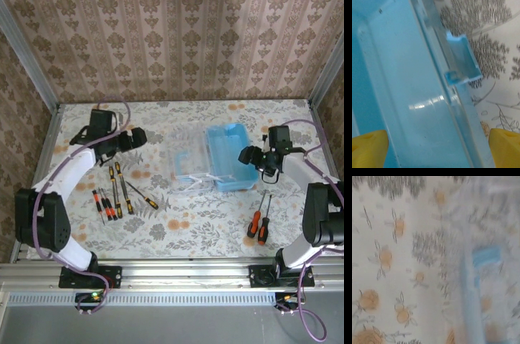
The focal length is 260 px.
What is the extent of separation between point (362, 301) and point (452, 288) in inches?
3.98

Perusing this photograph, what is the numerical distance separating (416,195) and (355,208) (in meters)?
0.069

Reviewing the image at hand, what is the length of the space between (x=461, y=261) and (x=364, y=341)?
0.134 metres

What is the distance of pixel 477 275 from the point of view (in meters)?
0.311

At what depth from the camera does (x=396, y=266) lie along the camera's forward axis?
258mm

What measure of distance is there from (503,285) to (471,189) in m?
0.124

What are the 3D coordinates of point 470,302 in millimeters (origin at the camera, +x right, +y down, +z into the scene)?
(38, 48, 302)

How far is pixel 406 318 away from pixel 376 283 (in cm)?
4.7

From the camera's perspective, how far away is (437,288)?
281 millimetres

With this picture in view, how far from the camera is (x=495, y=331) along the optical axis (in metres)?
0.319

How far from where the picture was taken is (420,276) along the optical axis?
271mm

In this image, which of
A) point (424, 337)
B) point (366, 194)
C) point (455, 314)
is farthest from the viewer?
point (455, 314)

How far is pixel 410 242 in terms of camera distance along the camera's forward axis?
0.268 meters

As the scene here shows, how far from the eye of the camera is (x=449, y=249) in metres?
0.293

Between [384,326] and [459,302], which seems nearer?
[384,326]

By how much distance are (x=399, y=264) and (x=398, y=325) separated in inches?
2.34

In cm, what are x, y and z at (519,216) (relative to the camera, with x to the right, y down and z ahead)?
(11.1, -5.9, 35.6)

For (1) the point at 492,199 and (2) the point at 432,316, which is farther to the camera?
(1) the point at 492,199

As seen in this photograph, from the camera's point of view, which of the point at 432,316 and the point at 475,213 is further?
the point at 475,213

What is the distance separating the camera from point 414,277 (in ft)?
0.877

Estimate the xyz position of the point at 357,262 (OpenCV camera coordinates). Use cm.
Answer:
(-7.3, 0.3, 23.7)

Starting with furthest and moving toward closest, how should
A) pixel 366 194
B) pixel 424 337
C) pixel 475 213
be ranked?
pixel 475 213
pixel 424 337
pixel 366 194

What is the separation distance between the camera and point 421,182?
0.920ft
